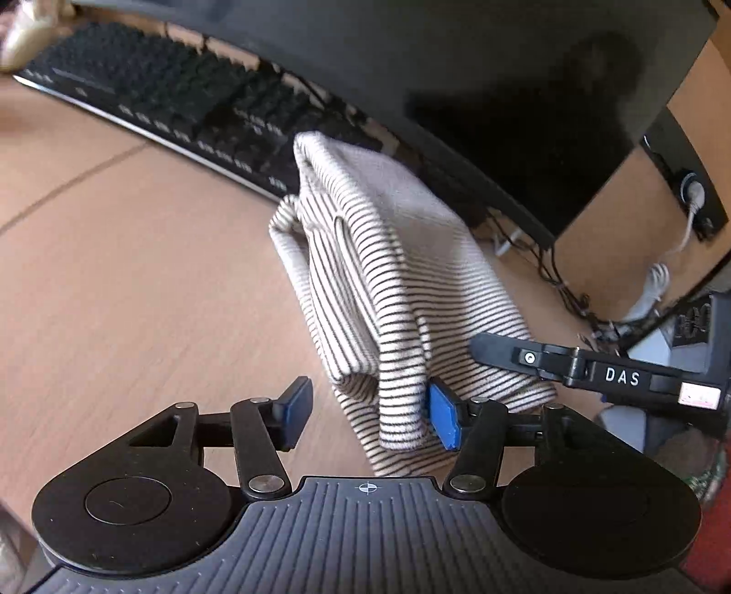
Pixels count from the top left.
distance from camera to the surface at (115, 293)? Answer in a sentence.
Relative to the camera, the surface at (115, 293) sits at a depth of 14.8 cm.
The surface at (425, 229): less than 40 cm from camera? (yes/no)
yes
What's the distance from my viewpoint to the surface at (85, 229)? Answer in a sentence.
The image puts the surface at (85, 229) at a depth of 15.4 cm.
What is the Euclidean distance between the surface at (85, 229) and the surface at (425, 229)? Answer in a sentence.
Taking depth into account, the surface at (85, 229) and the surface at (425, 229) are 21.6 cm apart.
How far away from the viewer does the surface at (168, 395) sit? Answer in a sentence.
Looking through the camera, the surface at (168, 395) is about 13.7 cm away.
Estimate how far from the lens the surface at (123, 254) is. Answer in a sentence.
From the viewpoint of this photo, the surface at (123, 254) is 16.3 cm away.
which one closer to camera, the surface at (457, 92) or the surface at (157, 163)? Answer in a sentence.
Of the surface at (457, 92) and the surface at (157, 163), the one in front from the camera's view is the surface at (157, 163).
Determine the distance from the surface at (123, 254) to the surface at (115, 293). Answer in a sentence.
The distance separating the surface at (123, 254) and the surface at (115, 293) is roughly 2.9 cm.
